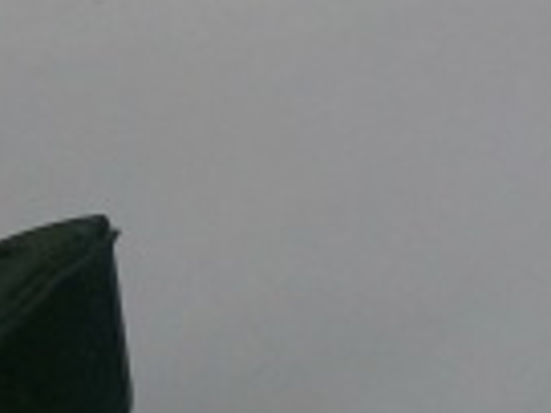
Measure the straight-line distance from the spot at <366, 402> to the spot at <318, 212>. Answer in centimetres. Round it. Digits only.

7

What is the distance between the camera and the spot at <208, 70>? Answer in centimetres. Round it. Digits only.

31

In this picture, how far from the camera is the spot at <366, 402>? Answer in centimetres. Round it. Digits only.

19

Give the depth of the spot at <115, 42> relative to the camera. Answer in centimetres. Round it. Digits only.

33

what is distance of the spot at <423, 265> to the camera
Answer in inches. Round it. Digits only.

9

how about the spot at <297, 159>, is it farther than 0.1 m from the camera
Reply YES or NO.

YES.

